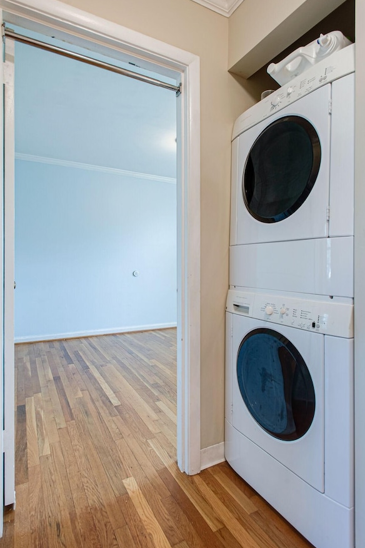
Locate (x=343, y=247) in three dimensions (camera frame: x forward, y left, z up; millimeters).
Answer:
(959, -563, 94)

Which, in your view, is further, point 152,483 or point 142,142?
point 142,142

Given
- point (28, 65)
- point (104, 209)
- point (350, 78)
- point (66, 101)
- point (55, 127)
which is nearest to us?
point (350, 78)

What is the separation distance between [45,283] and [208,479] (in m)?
3.51

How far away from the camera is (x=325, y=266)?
1008 mm

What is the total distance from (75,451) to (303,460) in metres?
1.27

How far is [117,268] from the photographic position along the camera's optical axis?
4.53 m

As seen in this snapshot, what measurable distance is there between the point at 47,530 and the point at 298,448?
1.07 m

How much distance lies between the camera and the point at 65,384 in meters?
2.58

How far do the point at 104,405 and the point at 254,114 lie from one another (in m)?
2.21

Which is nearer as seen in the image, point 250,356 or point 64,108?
point 250,356

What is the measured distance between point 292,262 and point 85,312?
3768 millimetres

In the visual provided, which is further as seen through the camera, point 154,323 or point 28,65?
point 154,323

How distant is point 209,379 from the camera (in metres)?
1.49

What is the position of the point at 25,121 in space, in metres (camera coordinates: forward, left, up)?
(2.89, 1.67, 1.62)

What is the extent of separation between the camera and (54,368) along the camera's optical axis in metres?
2.99

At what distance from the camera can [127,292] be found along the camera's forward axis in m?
4.61

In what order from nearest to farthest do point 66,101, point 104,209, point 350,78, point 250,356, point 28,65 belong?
point 350,78 → point 250,356 → point 28,65 → point 66,101 → point 104,209

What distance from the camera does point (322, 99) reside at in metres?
1.01

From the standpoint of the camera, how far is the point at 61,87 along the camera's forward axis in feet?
7.39

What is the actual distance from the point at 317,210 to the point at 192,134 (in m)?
0.75

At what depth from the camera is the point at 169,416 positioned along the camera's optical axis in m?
2.01

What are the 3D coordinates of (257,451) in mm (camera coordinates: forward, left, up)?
(1286, -347, -816)
